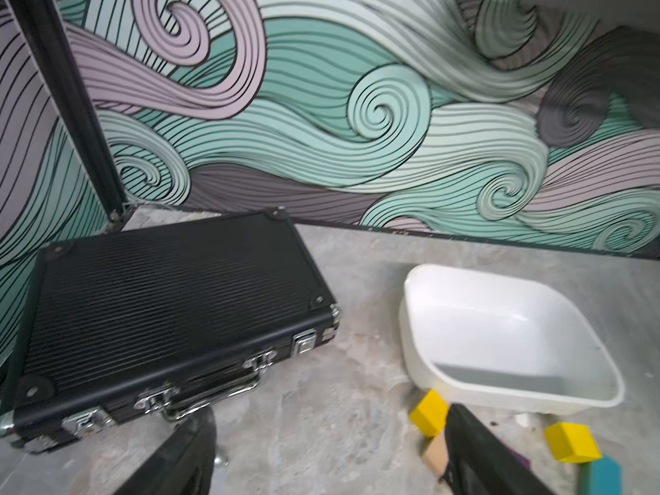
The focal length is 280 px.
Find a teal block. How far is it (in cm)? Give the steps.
Location: (601, 473)
Opposite edges: (580, 477), (621, 477)
Apparent span = 621 - 580 = 41 px
Real span ≈ 4.4 cm
Distance from the camera = focal length × real span / apparent span = 280 × 4.4 / 41 = 30.0 cm
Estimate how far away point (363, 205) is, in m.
0.550
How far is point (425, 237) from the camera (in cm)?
57.7
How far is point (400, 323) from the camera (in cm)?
37.6
